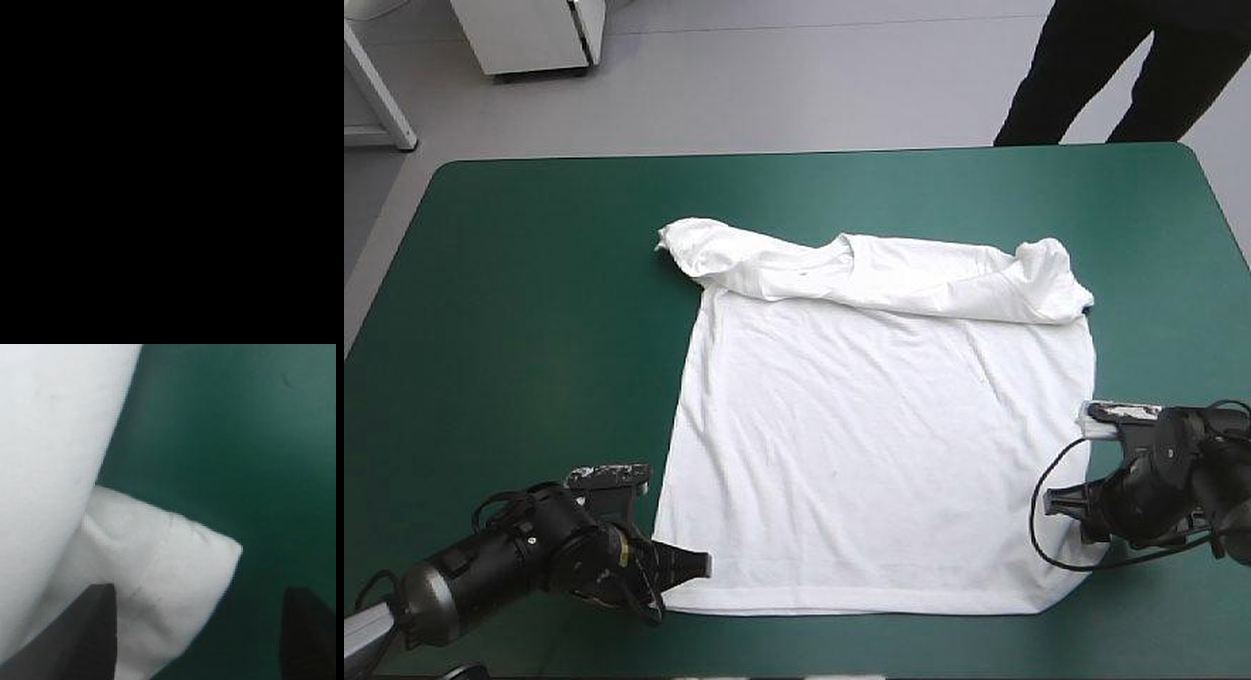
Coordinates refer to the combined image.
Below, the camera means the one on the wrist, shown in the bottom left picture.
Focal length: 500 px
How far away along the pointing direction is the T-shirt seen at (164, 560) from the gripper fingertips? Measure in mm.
About 9 millimeters.
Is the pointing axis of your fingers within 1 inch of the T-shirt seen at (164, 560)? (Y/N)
Y.
